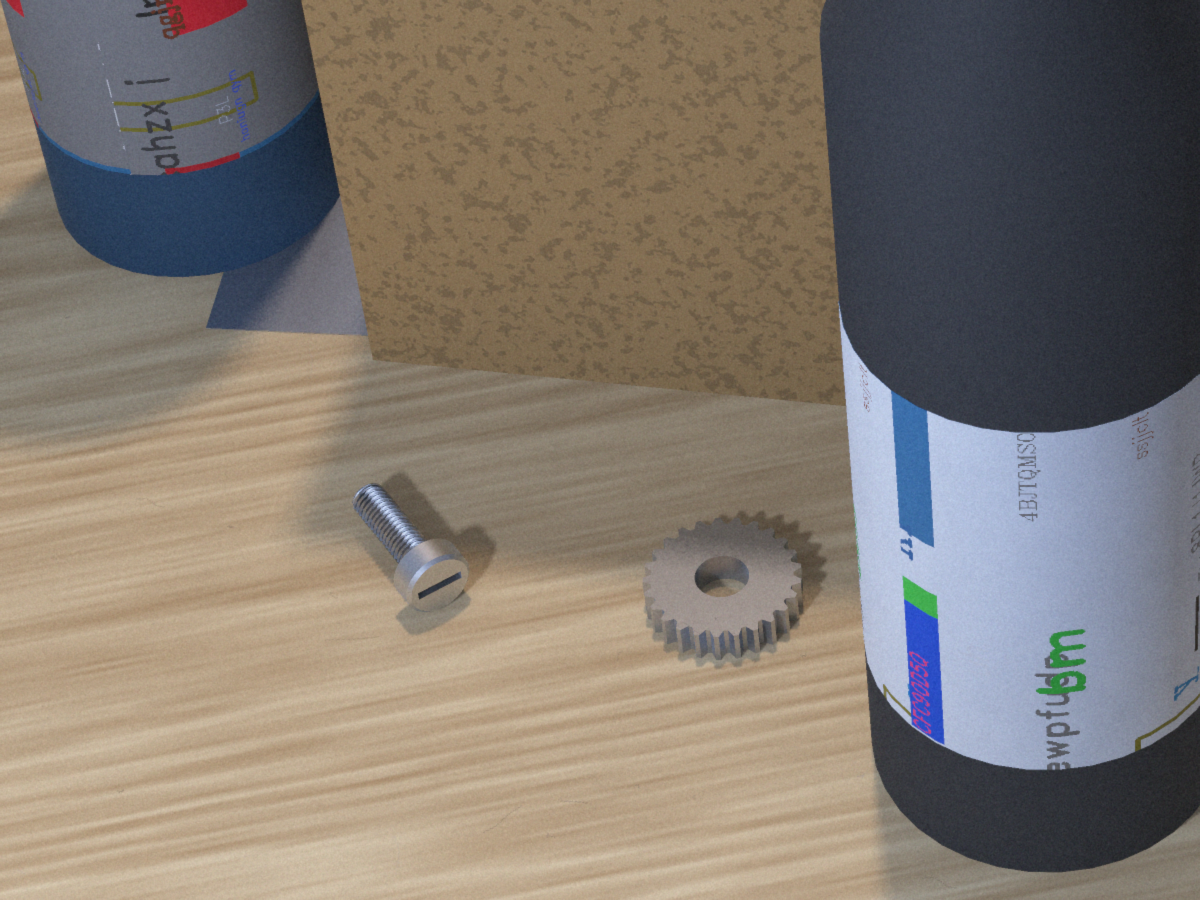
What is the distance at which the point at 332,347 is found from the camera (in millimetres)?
1087

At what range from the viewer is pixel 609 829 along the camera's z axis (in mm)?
959

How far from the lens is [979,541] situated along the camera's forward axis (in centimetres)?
85.5

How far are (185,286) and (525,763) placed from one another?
0.210 meters

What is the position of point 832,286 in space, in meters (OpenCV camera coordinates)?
(0.061, -0.043, 1.019)

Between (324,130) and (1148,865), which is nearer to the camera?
(1148,865)

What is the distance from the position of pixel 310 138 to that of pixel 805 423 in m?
0.170

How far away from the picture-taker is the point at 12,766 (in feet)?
3.256

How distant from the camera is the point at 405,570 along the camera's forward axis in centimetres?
100.4

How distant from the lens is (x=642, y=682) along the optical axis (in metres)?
0.991

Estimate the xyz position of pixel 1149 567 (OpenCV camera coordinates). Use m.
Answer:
(0.123, 0.026, 0.864)

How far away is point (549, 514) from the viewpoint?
1.035 meters

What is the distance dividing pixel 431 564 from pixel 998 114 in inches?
11.09

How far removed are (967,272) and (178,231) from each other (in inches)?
14.28

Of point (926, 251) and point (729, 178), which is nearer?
point (926, 251)

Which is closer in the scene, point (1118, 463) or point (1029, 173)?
point (1029, 173)

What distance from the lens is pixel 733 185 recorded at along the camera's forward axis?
100.0 centimetres
